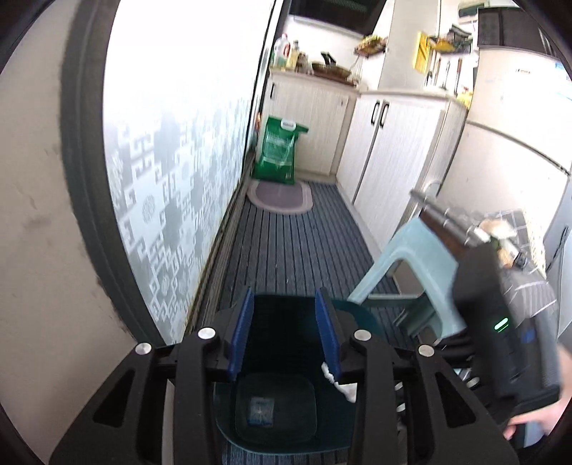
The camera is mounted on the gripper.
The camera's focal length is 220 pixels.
Give the depth of the surface at [151, 153] relative to the camera. In centimetres, please. Digits only. -> 17.7
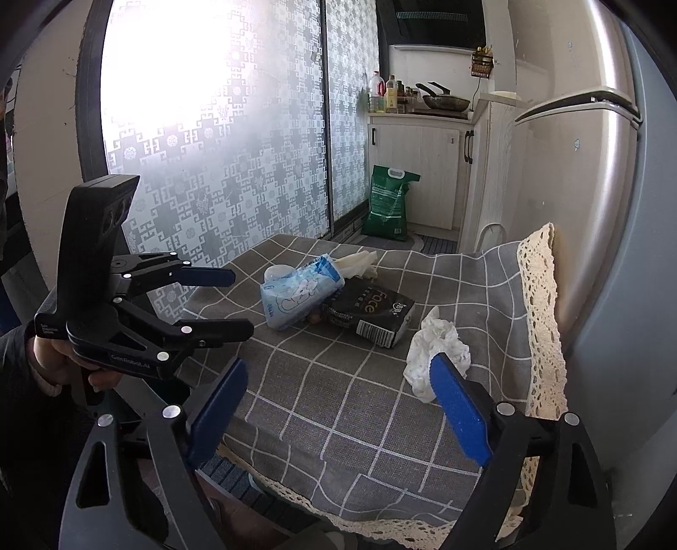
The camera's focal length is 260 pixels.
Give the depth of the surface at [327, 438] relative to the camera. In centimetres, please. Digits only. -> 14.4
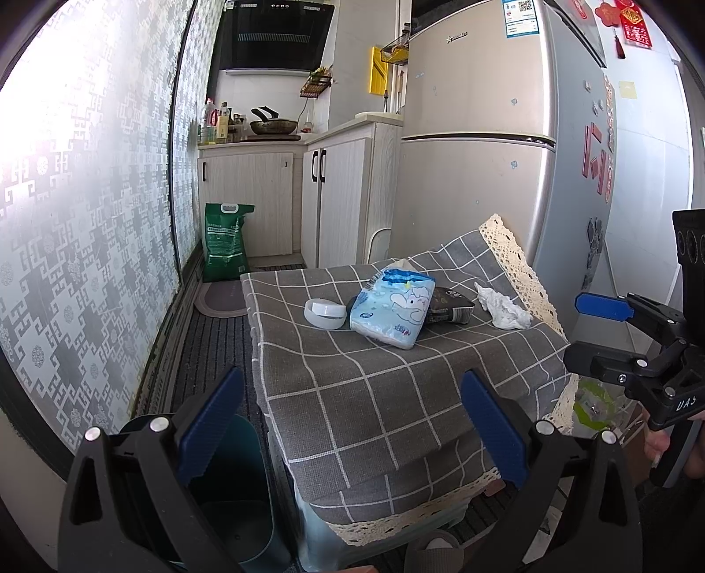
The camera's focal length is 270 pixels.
Give the depth of the surface at [459, 169] relative to the camera. In centimetres, please. Digits only. -> 40.9
